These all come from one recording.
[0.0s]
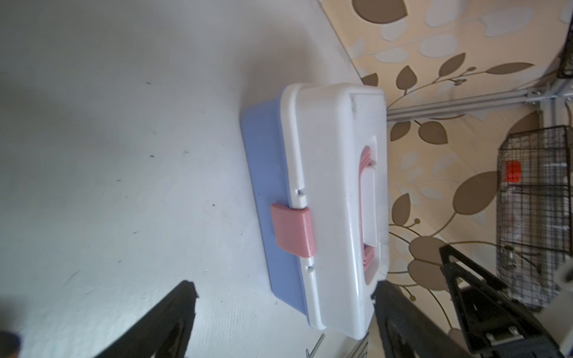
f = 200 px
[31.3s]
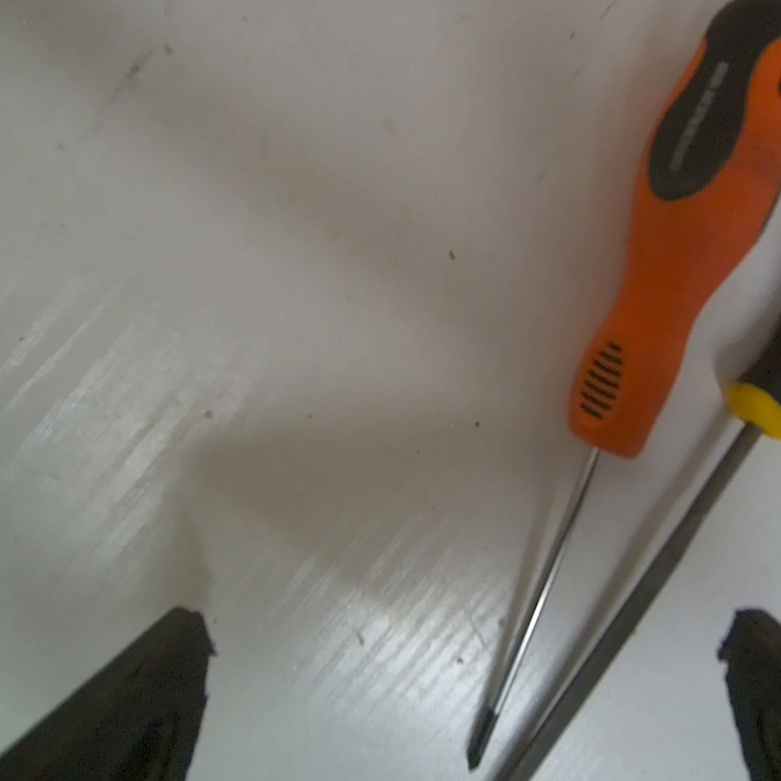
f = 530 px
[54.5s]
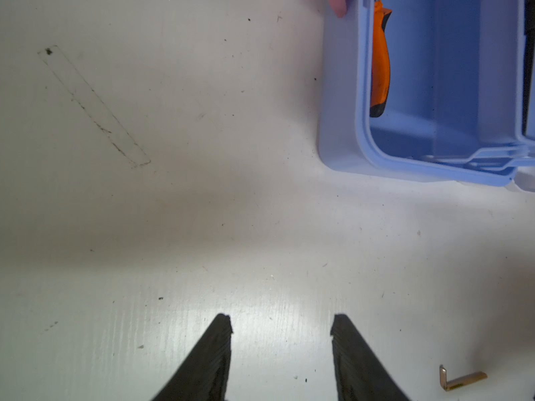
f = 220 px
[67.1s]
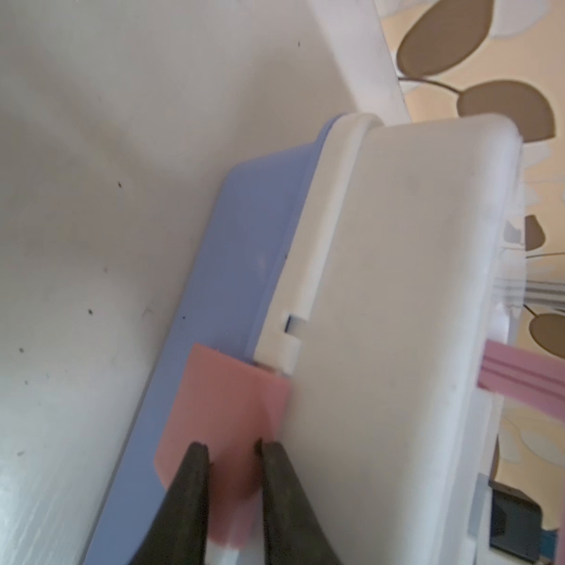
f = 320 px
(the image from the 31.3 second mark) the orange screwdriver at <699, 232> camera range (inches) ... 4
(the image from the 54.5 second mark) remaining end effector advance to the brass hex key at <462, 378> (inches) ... 3
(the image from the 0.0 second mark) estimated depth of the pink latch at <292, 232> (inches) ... 8
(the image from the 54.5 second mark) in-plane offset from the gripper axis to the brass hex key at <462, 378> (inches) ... 8 right, then 8 down
